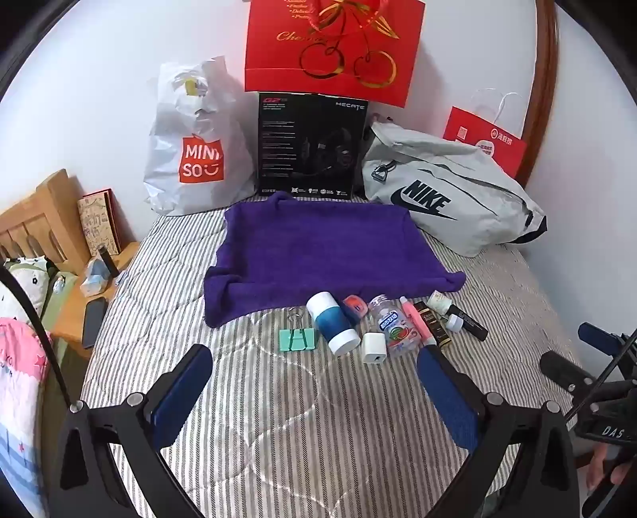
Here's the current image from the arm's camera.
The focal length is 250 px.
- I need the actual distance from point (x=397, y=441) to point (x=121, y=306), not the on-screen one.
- Around 421 millimeters
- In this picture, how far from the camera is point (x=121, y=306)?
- Around 290 millimeters
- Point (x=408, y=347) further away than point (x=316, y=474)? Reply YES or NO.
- YES
